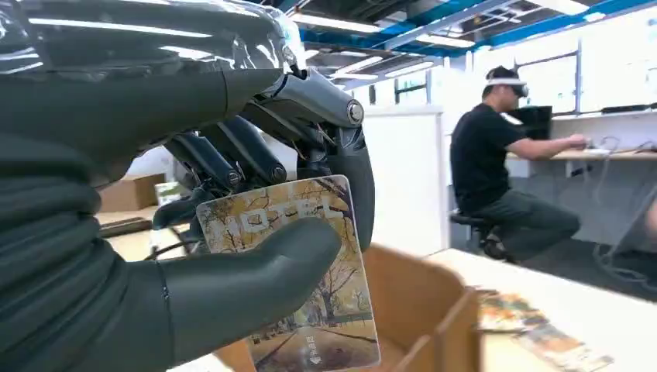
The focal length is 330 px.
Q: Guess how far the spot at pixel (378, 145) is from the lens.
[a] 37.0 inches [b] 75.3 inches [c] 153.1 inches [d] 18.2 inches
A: [d] 18.2 inches
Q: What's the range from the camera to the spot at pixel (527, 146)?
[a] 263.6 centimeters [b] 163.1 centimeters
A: [b] 163.1 centimeters
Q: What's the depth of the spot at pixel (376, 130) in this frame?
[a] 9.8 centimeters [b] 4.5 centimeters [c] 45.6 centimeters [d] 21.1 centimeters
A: [c] 45.6 centimeters
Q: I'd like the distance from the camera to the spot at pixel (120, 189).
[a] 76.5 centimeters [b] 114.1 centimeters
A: [b] 114.1 centimeters
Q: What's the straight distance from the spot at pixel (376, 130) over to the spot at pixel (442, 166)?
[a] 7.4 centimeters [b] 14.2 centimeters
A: [b] 14.2 centimeters
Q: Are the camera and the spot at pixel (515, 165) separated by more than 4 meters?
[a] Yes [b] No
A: [b] No
